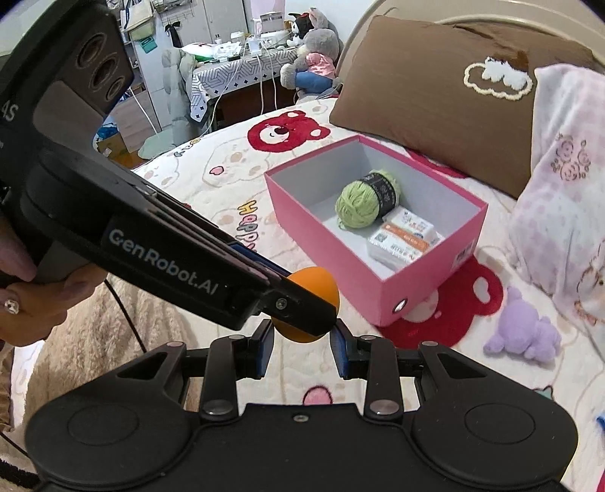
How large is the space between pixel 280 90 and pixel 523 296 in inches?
51.28

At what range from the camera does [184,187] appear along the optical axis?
2.095ft

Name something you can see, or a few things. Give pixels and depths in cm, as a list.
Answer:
- cluttered desk [242, 72]: 107.9 cm

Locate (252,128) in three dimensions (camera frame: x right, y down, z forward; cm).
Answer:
(-14.6, -40.8, 78.6)

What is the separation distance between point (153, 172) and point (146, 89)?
2.38 metres

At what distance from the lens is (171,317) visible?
0.33 metres

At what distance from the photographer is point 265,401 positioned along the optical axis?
1.001 feet

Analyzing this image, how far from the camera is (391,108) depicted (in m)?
0.57

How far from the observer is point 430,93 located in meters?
0.48

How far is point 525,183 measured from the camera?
1.239 ft

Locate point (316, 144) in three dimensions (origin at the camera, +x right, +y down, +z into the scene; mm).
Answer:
(40, -304, 681)

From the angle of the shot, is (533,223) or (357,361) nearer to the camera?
(357,361)

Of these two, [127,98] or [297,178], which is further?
[127,98]

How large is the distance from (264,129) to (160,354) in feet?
2.67

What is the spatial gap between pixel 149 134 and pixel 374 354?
10.731ft

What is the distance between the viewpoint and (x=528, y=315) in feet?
0.90

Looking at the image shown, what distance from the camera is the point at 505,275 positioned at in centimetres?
35.2

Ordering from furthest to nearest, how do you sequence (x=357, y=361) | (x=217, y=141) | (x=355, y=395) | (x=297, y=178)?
(x=217, y=141), (x=297, y=178), (x=355, y=395), (x=357, y=361)
